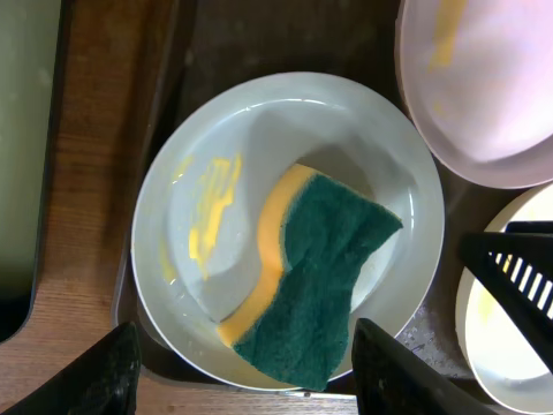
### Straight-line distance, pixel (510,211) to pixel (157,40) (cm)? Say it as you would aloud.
twenty-five centimetres

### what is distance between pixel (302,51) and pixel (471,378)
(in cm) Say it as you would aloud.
twenty-eight centimetres

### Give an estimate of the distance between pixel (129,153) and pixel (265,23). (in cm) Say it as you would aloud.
ten centimetres

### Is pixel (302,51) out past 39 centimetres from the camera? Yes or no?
no

